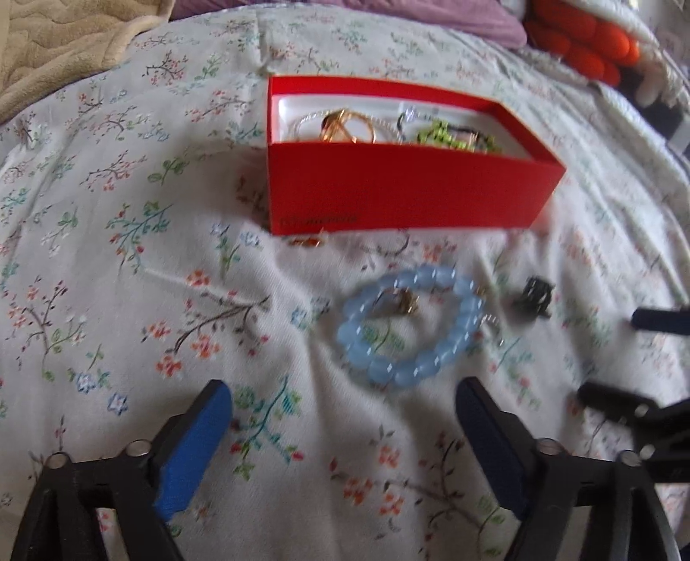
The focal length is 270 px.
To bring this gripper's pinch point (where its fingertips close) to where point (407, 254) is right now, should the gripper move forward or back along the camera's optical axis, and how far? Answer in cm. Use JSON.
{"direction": "forward", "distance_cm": 4.0}

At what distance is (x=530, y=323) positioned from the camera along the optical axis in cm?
16.1

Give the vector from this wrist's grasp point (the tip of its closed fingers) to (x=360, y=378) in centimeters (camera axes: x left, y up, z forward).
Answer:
(-0.7, -0.3, 0.2)

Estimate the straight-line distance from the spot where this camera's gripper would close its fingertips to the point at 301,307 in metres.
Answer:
0.037

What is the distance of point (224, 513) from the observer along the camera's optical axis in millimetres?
89

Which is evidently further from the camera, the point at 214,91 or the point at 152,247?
the point at 214,91

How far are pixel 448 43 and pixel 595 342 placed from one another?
1.486 ft

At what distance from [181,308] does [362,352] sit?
0.085 m

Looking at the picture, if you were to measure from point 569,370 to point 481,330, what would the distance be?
65 millimetres

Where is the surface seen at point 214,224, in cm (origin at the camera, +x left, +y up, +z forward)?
(6.9, 3.5, 15.6)

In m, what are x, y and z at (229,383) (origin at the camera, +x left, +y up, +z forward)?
(0.047, -0.038, 0.120)

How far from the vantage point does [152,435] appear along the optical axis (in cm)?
10.2

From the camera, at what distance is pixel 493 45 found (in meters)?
0.411

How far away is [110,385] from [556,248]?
0.278 meters

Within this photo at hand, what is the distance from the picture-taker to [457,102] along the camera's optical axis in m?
0.200

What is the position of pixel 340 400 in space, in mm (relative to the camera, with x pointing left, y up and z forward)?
(2, -45, 125)

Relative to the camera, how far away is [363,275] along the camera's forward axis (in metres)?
0.160

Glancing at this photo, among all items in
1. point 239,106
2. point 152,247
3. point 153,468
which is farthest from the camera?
point 239,106

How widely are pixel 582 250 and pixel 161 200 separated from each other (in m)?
0.294

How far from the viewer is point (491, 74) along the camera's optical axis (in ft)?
1.140

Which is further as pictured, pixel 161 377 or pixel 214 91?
pixel 214 91

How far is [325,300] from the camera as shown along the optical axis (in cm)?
15.1

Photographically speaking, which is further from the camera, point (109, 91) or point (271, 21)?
point (271, 21)

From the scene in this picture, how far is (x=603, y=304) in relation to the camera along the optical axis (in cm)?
17.1

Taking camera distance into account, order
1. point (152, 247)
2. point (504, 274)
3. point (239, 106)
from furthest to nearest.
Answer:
point (239, 106) → point (504, 274) → point (152, 247)

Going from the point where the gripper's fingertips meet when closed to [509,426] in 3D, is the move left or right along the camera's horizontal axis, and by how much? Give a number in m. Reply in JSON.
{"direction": "right", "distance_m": 0.050}

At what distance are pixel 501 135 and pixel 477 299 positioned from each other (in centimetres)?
13.5
